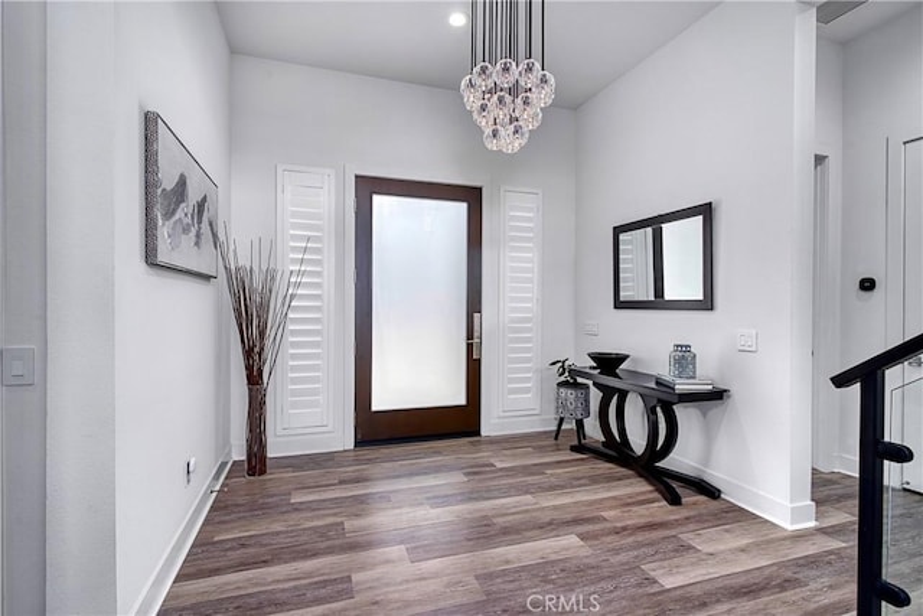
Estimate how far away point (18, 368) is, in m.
1.506
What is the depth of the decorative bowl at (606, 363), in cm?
365.8
